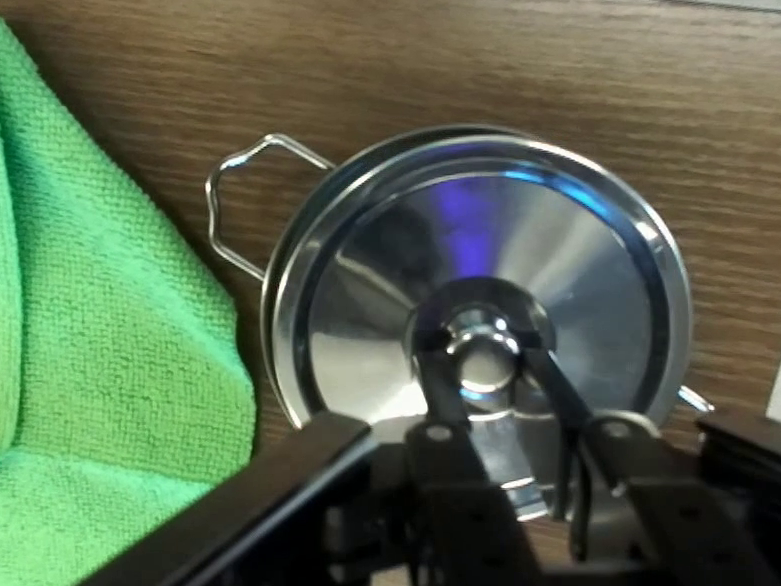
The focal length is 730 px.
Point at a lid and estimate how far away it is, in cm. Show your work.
Position in the image: (492, 208)
Endpoints: (273, 304), (685, 272)
Size in the image = √((685 - 273)² + (304 - 272)²) = 413 px
Real size ≈ 10.0 cm
Depth = focal length · real size / size in the image = 730 · 10.0 / 413 = 17.7 cm
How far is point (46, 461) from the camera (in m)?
0.246
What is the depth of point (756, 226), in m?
0.209
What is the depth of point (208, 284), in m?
0.216
